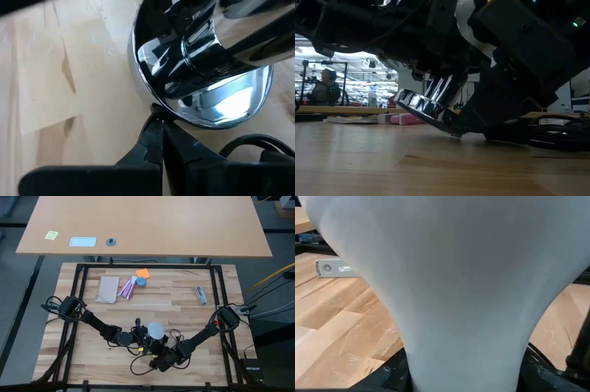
how far the bulb at (x=467, y=288) from gripper fingers
[1] 3.6 cm [2] 1.2 cm [3] 6.3 cm [4] 2.1 cm
[3]
